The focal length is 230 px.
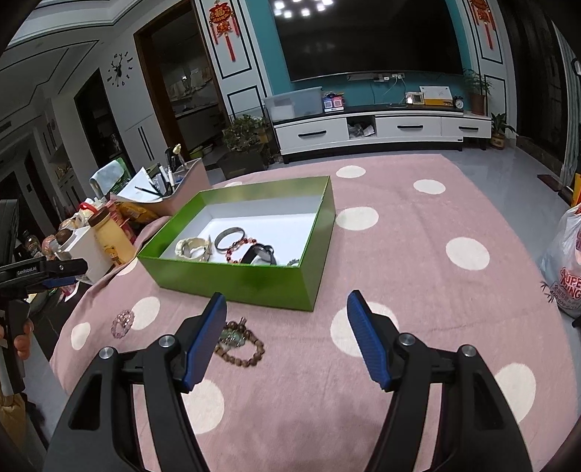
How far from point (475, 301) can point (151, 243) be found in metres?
0.47

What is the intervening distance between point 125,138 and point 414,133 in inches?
133.83

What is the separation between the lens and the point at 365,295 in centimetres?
25.0

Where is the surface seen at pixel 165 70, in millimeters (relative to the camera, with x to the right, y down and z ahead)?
(-2252, -2991, 2839)

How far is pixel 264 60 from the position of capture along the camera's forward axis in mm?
1642

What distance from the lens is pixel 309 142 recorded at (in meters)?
1.80

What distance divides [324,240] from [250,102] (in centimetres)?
210.5

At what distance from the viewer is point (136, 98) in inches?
76.45

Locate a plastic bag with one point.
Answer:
[571, 263]

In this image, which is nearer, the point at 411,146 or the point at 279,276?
the point at 279,276

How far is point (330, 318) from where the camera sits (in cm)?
23.8

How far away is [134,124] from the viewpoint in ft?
7.11

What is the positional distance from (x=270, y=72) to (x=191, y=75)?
258.3 cm

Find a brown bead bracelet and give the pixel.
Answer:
(241, 346)

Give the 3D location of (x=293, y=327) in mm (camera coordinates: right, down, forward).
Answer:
(4, 102, 240)

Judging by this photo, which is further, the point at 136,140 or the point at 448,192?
the point at 136,140

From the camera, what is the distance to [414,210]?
352mm

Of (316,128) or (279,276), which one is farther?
(316,128)

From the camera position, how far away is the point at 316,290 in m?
0.26
